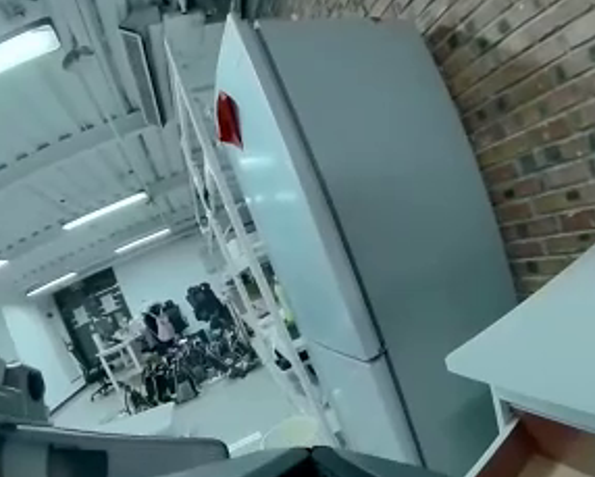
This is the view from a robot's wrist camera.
Q: Check if the point at x=317, y=348 is closer to camera than the point at x=167, y=246. Answer yes or no.
A: yes
Q: the point at x=489, y=286 further than 75 inches from cam
Answer yes or no.
A: no
Q: Where along the depth axis is the point at x=125, y=378, counting from the camera?
A: 158.0 inches
